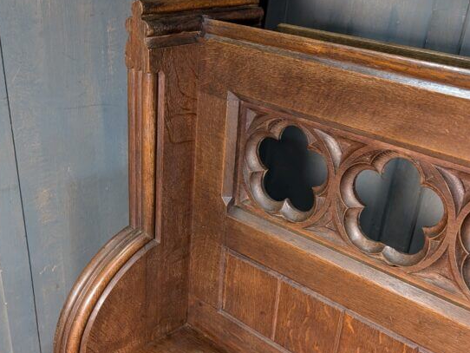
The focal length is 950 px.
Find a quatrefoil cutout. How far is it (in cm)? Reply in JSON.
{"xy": [392, 210], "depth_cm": 161.3}
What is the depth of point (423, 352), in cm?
136.3
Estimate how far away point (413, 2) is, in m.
1.527
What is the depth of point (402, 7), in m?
1.543
